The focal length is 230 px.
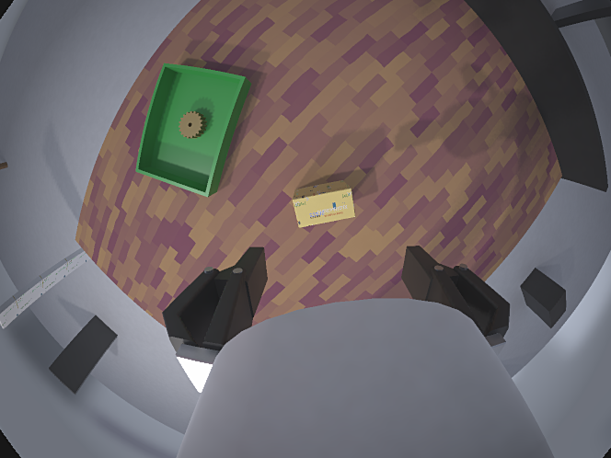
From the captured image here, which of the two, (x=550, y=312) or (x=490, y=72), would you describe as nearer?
(x=490, y=72)

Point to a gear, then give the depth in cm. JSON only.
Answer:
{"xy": [192, 124], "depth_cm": 29.9}

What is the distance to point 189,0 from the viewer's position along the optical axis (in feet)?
2.38

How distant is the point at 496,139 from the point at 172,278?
0.70 meters

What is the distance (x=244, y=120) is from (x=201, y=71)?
10.4 cm

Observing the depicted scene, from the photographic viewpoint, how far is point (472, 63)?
0.27m

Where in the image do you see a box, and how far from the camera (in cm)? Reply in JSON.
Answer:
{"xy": [323, 203], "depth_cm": 29.2}

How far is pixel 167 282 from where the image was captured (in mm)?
423

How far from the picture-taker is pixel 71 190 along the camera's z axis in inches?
43.30

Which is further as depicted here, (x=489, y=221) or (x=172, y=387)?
(x=172, y=387)

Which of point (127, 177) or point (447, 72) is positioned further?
point (127, 177)

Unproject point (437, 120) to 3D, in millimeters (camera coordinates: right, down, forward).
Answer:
(219, -179, 313)

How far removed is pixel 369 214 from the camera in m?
0.37

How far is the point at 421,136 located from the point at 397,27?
198 millimetres

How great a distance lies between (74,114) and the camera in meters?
0.91

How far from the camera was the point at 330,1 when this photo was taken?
0.24 metres

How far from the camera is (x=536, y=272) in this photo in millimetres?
1278

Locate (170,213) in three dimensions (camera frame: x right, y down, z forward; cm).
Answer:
(-24.4, -2.6, 37.1)

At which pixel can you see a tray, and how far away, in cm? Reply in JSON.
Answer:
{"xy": [194, 153], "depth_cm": 33.3}

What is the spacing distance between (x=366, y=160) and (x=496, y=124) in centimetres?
28.8
